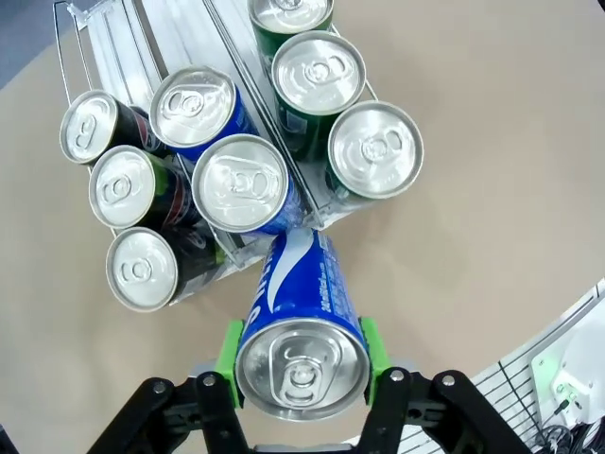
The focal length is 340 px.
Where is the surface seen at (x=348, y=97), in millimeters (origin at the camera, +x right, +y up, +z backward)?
(24, 71, -174)

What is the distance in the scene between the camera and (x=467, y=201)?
1.028 feet

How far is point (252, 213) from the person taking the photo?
0.539ft

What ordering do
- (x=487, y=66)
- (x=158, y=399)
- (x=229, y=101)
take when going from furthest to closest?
(x=487, y=66) > (x=229, y=101) > (x=158, y=399)

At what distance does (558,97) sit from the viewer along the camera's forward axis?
1.015ft

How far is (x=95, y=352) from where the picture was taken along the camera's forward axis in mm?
320

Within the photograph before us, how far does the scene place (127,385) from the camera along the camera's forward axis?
32.0 cm

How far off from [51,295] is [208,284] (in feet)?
0.68

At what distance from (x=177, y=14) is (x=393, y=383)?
0.39 meters

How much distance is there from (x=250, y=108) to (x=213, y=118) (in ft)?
0.52

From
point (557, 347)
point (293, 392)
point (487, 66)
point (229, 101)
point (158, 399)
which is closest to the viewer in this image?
point (158, 399)

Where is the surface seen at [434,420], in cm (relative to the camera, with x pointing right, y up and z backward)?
(4.4, -6.3, -9.6)

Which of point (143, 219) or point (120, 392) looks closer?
point (143, 219)

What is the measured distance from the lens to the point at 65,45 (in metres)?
0.31

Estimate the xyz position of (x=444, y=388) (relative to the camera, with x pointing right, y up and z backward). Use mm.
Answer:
(45, -51, -95)

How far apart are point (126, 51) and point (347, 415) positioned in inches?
18.24

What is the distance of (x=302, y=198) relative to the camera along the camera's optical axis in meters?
0.31

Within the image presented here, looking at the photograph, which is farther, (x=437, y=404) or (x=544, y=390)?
(x=544, y=390)

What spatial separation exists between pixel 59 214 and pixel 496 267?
48.2 centimetres

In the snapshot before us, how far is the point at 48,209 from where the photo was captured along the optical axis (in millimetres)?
317

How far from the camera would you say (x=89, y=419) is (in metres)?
0.32

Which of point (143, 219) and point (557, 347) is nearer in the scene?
point (143, 219)

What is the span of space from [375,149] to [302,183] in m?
0.14
